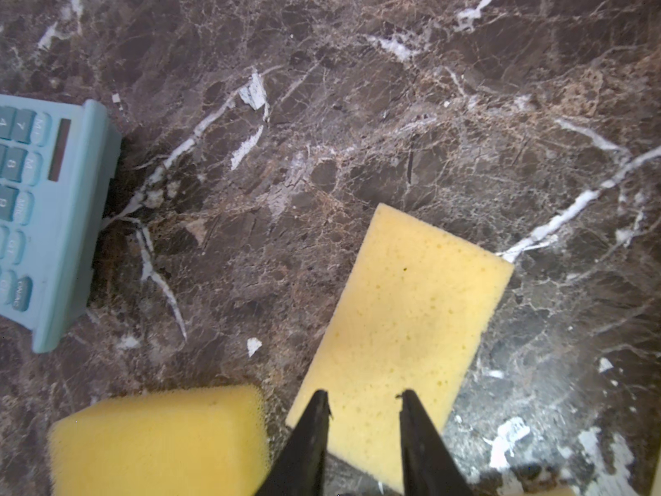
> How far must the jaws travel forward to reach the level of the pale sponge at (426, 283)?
0.046 m
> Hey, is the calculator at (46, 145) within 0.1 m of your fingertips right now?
No
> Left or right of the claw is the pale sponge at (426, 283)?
Right
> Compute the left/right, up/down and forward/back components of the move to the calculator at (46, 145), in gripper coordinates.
Left by 0.180 m, up by 0.065 m, forward by 0.103 m
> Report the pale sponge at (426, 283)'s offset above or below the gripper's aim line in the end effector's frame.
Up by 0.016 m
